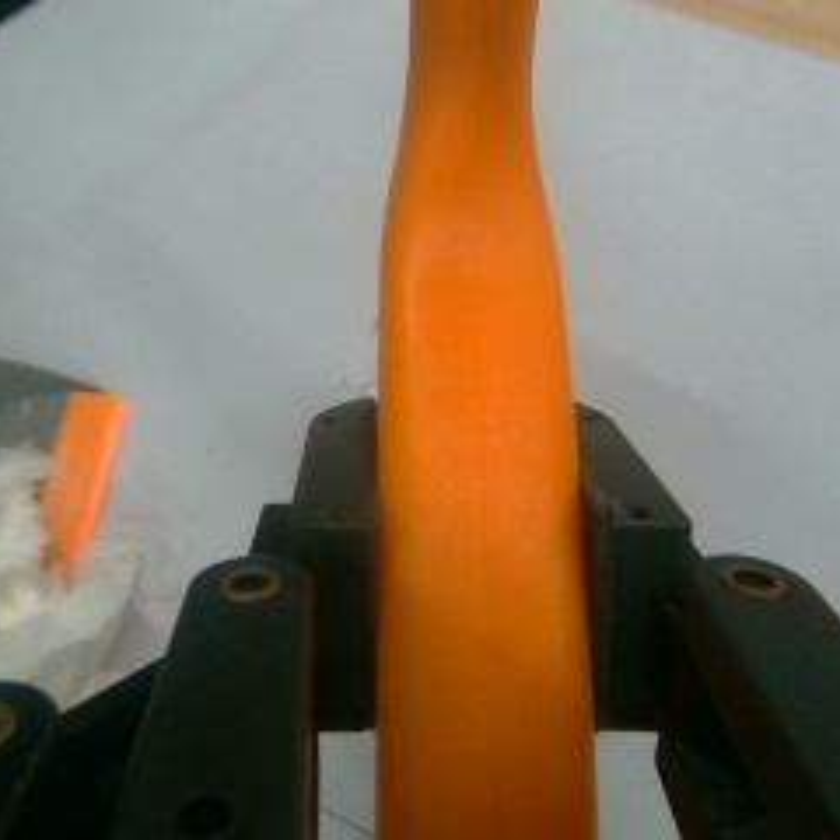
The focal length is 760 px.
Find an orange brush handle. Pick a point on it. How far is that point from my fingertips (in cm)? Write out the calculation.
Where the fingertips would meet: pixel (446, 477), depth ≈ 11.2 cm
Orange brush handle: pixel (484, 624), depth ≈ 7.9 cm
Forward = object depth - fingertip depth = 7.9 - 11.2 = -3.3 cm
Right of the fingertips ≈ 0.1 cm
Down from the fingertips ≈ 1.3 cm
Distance = sqrt(forward^2 + right^2 + down^2) = sqrt((-3.3)^2 + 0.1^2 + 1.3^2) = 3.5 cm
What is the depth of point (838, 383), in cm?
19.4
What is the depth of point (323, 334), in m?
0.230
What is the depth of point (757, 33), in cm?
27.3
